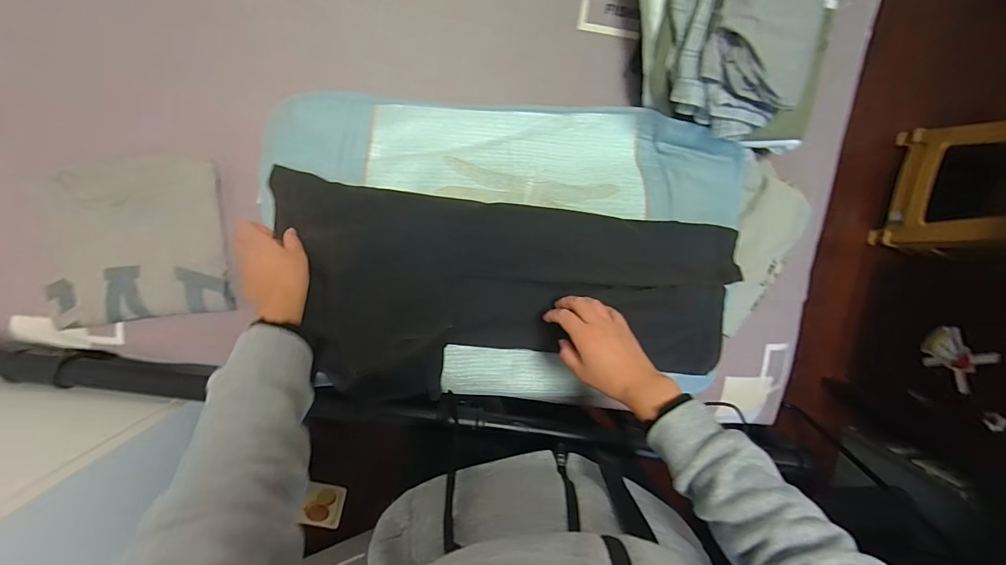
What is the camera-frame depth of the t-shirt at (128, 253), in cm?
62.7
